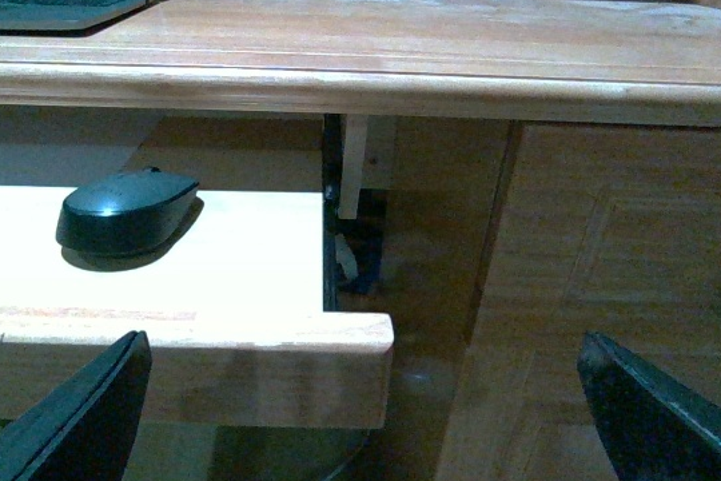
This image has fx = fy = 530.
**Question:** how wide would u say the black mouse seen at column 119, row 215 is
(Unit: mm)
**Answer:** 72 mm

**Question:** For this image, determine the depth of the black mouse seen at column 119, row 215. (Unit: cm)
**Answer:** 26.5 cm

